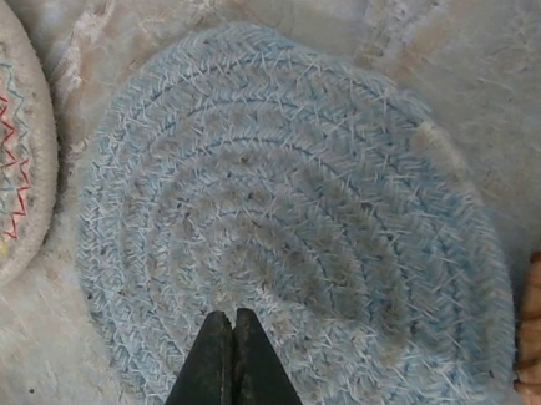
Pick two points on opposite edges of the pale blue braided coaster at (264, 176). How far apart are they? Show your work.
Actual size ≈ 9.9 cm
Opposite edges: (81, 192), (509, 284)
Apparent size = √((509 − 81)² + (284 − 192)²) = 438 px
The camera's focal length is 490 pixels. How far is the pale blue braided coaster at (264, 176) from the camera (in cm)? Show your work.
Depth = focal length × actual size / apparent size = 490 × 9.9 / 438 = 11.1 cm
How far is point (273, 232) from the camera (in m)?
0.104
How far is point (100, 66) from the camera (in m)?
0.130
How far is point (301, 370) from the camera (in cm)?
10.5
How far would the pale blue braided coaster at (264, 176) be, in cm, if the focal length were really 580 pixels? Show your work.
Depth = focal length × actual size / apparent size = 580 × 9.9 / 438 = 13.1 cm
